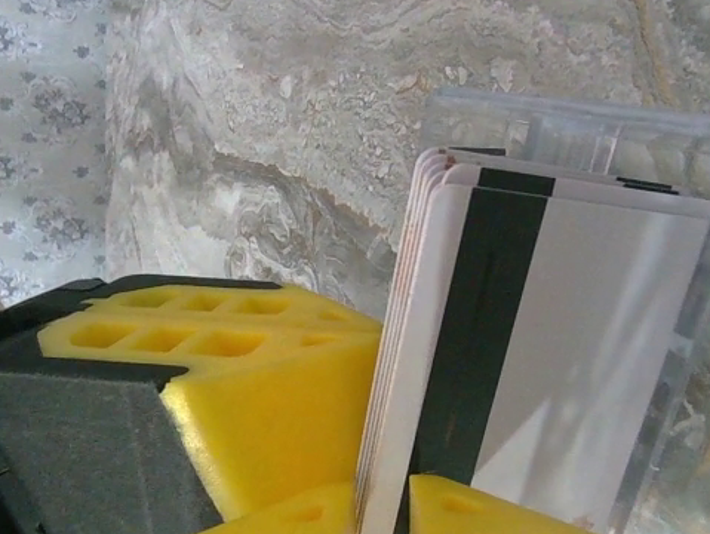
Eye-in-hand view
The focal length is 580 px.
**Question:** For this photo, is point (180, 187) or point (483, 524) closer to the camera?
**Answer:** Point (483, 524)

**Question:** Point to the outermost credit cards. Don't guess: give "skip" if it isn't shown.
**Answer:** (574, 331)

